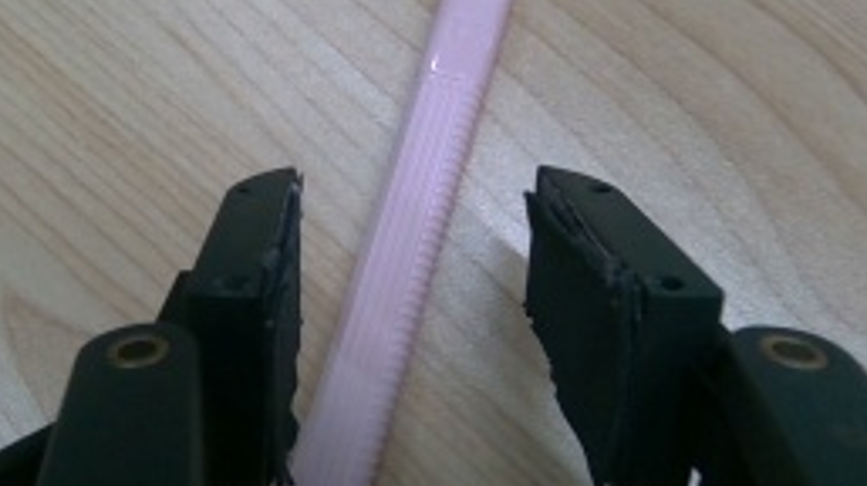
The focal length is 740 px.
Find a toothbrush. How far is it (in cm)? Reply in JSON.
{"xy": [352, 413], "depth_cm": 12.0}
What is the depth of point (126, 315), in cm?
12.9
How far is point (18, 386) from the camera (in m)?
0.127
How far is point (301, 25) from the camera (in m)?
0.143
